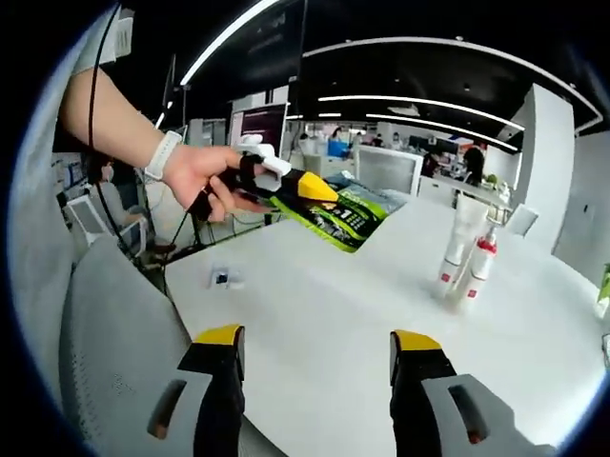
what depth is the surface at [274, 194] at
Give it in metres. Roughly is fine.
0.22 m
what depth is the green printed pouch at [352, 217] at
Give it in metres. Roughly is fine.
0.21 m
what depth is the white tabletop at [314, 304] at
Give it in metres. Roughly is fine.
0.30 m
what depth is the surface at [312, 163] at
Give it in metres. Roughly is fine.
3.57 m
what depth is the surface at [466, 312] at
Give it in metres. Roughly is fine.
0.27 m
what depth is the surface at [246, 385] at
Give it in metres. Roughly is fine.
0.17 m
